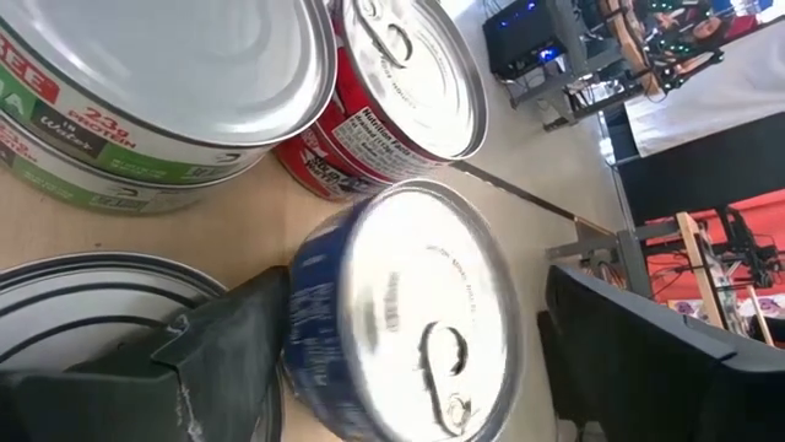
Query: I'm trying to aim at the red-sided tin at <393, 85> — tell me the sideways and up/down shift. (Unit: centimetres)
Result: It needs 1.0 cm to the left and 5.0 cm up.
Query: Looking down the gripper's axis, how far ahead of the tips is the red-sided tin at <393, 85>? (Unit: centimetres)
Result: 6.3 cm along the approach axis.
